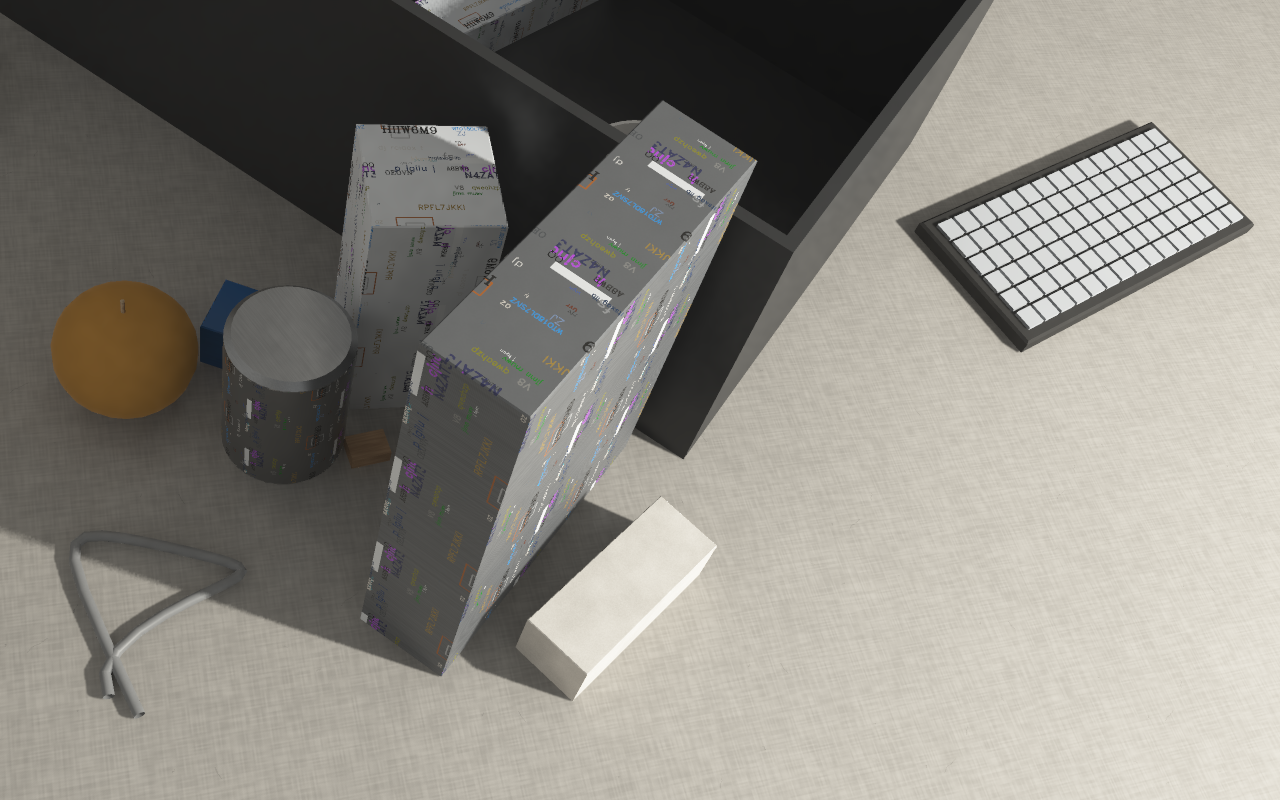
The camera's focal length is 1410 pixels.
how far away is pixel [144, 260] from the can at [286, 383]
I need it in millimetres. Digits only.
218

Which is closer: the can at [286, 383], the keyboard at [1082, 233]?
can

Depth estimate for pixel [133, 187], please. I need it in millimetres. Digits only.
955

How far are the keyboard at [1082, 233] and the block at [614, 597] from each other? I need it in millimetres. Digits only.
553

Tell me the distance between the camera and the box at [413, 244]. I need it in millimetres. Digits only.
774

